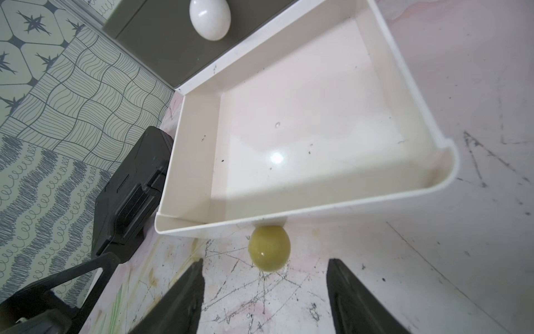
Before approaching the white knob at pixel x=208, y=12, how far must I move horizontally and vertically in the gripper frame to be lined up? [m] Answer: 0.039 m to the left, 0.117 m up
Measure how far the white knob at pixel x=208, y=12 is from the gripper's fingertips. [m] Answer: approx. 0.154 m
